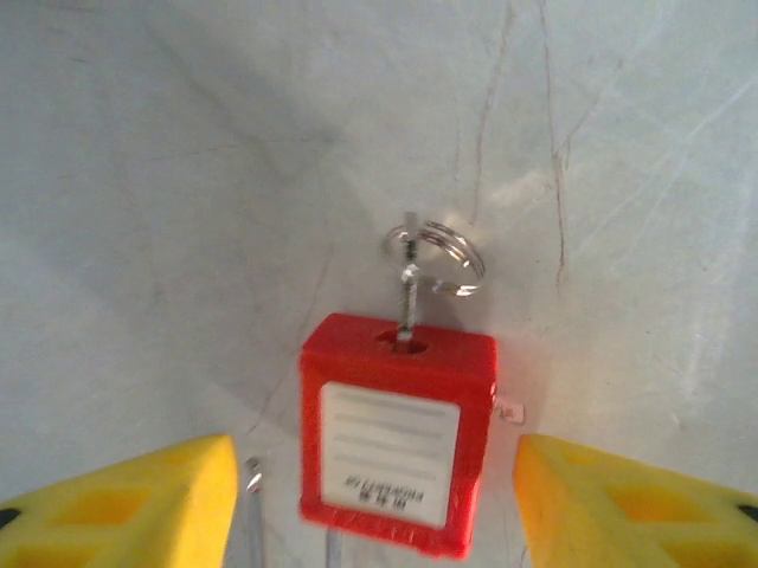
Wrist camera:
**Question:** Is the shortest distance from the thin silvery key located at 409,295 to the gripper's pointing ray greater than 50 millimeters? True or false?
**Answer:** false

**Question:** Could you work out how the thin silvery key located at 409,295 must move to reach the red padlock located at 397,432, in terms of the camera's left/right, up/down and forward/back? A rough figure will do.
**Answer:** left: 3 millimeters, then down: 27 millimeters, then back: 12 millimeters

